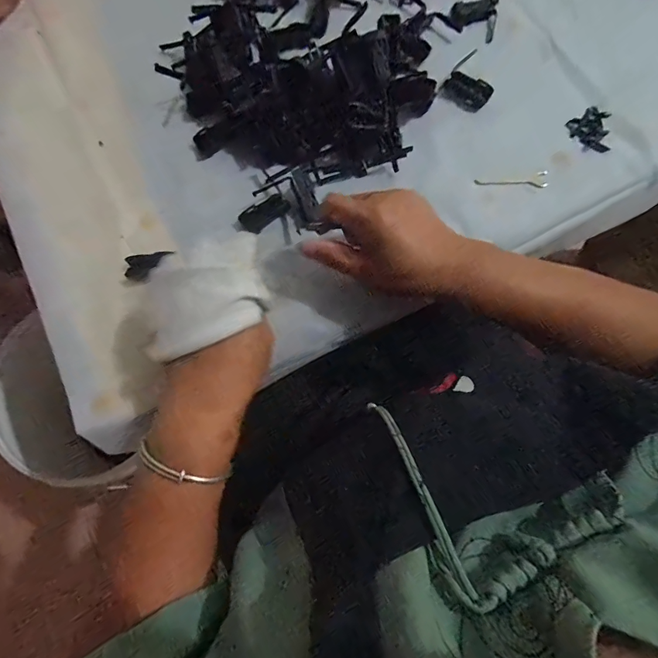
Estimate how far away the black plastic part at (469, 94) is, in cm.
39.5
